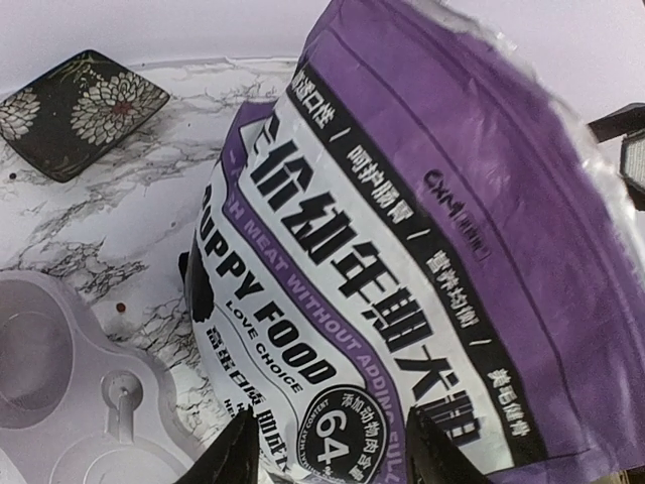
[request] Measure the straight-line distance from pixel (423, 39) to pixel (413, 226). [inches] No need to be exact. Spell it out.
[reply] Three inches.
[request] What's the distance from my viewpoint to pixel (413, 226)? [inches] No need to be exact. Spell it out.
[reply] Five inches.
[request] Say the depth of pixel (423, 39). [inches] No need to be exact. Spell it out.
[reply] Five inches.
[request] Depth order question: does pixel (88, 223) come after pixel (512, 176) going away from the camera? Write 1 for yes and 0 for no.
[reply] 1
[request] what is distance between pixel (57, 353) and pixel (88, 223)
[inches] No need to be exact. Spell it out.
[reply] Five inches.
